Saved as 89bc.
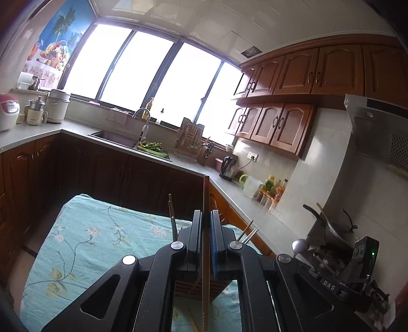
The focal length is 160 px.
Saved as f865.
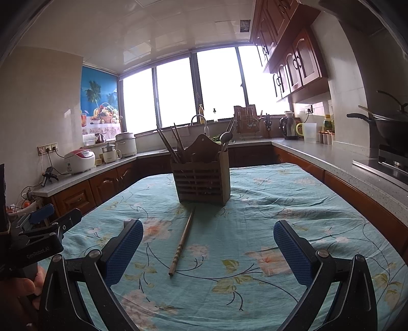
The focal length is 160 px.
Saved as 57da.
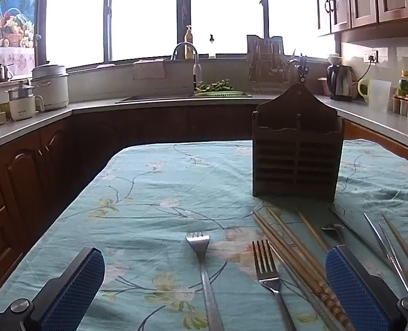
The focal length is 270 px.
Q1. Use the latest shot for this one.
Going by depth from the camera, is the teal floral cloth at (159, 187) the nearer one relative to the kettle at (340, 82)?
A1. Yes

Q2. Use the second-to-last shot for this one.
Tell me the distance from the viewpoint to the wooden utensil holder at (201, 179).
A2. ~0.388 m

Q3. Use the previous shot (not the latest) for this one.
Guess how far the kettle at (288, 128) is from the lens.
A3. ~1.379 m

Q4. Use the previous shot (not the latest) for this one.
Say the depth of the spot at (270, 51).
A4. ~1.090 m

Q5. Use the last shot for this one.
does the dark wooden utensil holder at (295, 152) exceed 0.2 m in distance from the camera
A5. Yes

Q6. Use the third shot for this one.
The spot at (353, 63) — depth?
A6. ~1.876 m

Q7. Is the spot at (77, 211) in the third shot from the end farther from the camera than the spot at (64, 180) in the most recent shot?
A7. No

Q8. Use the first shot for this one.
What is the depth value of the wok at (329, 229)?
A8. ~0.600 m

